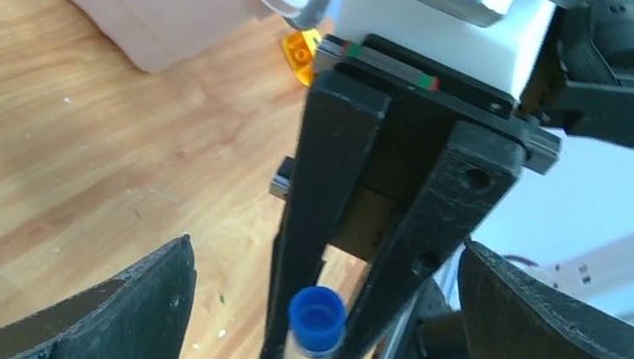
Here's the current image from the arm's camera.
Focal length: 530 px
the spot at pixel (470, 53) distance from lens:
149 mm
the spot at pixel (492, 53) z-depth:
147 mm
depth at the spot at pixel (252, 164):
482 mm
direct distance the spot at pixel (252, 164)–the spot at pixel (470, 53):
349 mm
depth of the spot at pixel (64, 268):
308 mm
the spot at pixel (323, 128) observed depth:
150 mm
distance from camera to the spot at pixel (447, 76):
153 mm
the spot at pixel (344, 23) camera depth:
160 mm
